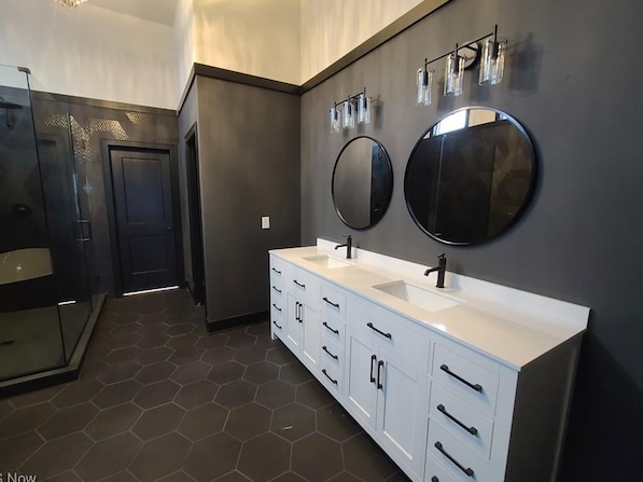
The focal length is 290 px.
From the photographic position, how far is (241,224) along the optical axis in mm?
2920

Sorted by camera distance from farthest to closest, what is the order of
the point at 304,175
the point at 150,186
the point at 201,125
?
1. the point at 150,186
2. the point at 304,175
3. the point at 201,125

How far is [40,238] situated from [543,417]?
4206mm

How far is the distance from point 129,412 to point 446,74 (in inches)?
111

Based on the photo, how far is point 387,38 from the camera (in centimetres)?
196

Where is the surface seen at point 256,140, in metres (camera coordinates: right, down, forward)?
(-0.66, -1.02, 2.88)

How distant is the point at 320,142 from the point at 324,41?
897mm

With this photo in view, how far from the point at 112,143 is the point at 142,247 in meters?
1.37

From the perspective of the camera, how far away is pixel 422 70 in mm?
1637

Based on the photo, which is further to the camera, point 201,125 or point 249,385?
point 201,125

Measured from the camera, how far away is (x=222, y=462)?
1562 millimetres

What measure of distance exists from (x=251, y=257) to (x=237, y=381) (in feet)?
3.99

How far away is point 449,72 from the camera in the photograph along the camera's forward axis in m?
1.51

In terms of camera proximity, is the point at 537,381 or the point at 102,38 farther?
the point at 102,38

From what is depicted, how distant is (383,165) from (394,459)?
1789 mm

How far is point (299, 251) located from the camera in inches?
109

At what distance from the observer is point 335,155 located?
8.70 ft

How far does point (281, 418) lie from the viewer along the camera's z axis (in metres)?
1.86

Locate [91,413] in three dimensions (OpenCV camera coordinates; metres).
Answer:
(-1.51, 1.13, 1.87)

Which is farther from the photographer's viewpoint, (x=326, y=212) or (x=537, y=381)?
(x=326, y=212)

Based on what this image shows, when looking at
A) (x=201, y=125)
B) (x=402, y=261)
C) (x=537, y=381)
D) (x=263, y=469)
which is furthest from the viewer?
(x=201, y=125)

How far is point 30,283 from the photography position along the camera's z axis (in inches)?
114

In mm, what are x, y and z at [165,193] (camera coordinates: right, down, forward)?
(-2183, -664, 3934)
